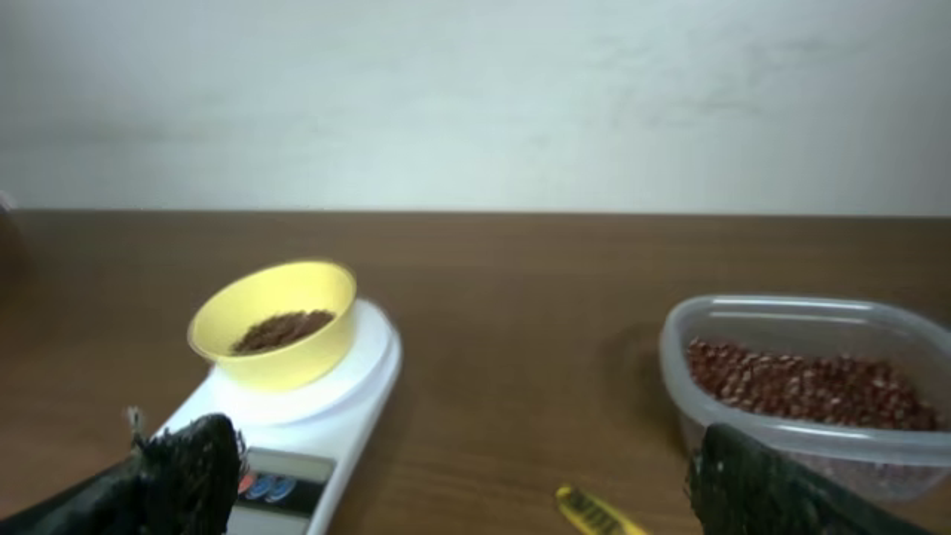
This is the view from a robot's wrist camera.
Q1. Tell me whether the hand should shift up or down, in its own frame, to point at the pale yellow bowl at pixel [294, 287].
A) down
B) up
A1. A

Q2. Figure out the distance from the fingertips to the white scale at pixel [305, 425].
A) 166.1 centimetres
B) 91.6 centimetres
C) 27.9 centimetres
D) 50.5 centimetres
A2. C

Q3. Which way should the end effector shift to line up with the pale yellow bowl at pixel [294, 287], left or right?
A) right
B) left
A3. B

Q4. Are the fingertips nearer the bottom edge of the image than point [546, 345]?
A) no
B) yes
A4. B

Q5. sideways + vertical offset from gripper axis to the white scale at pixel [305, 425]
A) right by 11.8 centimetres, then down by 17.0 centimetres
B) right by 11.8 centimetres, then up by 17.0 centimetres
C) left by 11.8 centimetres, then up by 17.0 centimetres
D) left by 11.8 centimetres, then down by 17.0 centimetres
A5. D

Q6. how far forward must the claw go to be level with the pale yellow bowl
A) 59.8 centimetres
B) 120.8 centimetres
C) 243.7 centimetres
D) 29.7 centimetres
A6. D

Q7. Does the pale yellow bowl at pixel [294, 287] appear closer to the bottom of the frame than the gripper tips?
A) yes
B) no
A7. B

